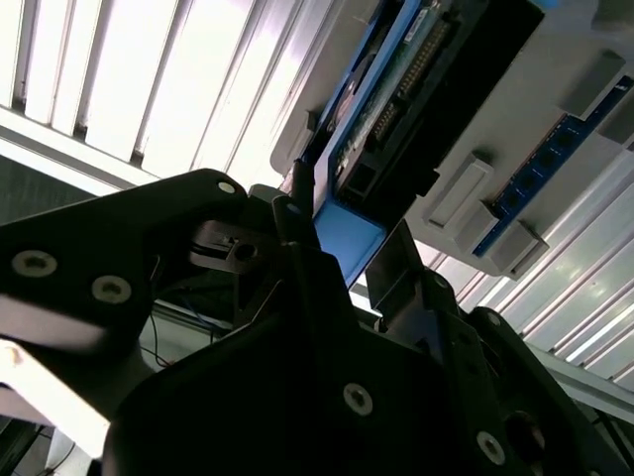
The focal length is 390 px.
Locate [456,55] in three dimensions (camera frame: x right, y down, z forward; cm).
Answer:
(3.6, -4.6, 9.9)

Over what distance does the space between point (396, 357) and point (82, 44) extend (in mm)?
261

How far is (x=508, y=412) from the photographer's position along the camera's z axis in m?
0.092

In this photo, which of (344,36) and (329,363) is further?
(344,36)

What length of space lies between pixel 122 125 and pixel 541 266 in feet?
1.084

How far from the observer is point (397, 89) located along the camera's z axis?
108mm

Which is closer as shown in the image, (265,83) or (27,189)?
(265,83)

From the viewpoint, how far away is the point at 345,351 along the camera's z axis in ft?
0.233

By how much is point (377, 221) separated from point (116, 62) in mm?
211

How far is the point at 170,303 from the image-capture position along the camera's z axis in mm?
1135

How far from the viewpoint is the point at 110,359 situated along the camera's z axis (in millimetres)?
65

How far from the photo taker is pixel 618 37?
0.107 meters

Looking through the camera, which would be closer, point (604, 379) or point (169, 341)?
point (604, 379)

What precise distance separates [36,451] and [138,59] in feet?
6.561

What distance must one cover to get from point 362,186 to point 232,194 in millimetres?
39

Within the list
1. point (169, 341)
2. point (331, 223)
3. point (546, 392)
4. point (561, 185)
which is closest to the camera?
point (546, 392)

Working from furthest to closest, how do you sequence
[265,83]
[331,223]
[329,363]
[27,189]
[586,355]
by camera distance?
1. [27,189]
2. [586,355]
3. [265,83]
4. [331,223]
5. [329,363]

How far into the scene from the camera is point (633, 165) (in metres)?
0.272

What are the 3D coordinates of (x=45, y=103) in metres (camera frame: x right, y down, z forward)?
(-0.176, -0.086, 0.252)

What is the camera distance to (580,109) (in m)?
0.230

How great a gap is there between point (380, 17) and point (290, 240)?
0.503ft

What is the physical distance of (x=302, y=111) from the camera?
24.8cm

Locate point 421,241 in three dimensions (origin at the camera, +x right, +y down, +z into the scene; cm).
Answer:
(8.0, 0.4, 29.6)
